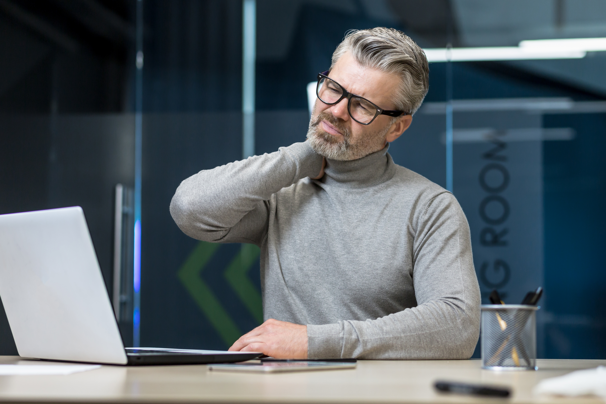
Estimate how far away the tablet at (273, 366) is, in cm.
205.4
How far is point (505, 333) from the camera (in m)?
2.10
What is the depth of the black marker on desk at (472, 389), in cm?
181.0
